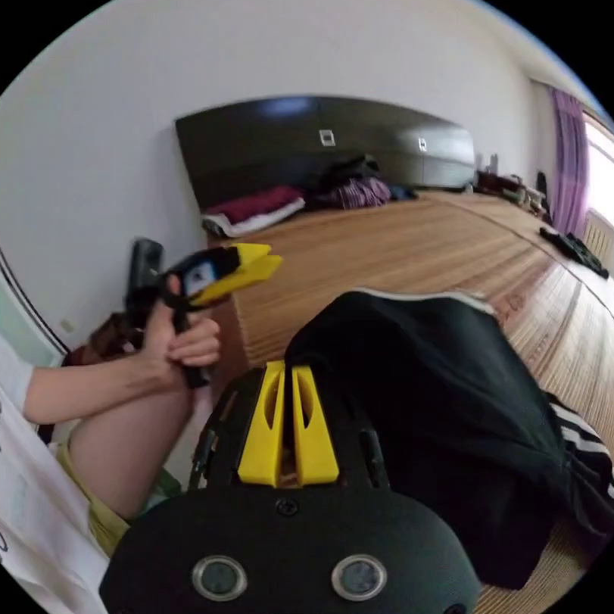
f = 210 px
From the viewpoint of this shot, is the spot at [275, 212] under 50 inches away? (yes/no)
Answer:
yes
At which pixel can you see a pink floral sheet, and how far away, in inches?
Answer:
not visible
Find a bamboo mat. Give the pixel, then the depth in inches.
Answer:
[412, 244], 22.5 inches
